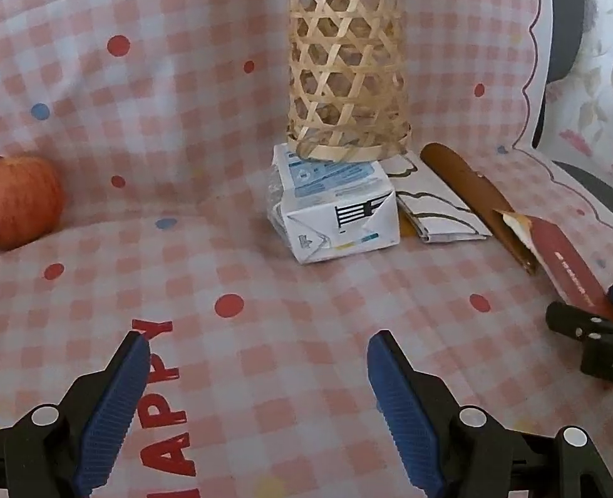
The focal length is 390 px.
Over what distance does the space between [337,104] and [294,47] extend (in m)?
0.047

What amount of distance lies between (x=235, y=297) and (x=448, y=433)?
0.144 metres

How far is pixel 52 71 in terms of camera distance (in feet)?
0.642

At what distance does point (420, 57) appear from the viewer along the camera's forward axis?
298 millimetres

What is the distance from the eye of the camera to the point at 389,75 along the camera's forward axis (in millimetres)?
213

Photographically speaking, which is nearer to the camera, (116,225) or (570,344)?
(570,344)

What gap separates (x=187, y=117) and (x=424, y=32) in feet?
0.691

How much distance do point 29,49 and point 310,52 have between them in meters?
0.186

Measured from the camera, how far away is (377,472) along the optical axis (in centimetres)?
13.6

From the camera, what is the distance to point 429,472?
0.068 metres

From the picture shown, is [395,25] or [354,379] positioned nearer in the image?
[354,379]

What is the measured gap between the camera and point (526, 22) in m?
0.303

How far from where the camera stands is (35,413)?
0.206 ft

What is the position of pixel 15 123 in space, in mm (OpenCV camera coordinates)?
(-208, -92, 211)

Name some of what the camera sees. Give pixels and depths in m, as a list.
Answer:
- pink checked cloth (141, 96): 0.231 m

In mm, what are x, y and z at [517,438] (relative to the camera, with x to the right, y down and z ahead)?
(51, 44, 73)

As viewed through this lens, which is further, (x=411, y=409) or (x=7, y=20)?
(x=7, y=20)

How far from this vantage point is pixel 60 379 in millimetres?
156
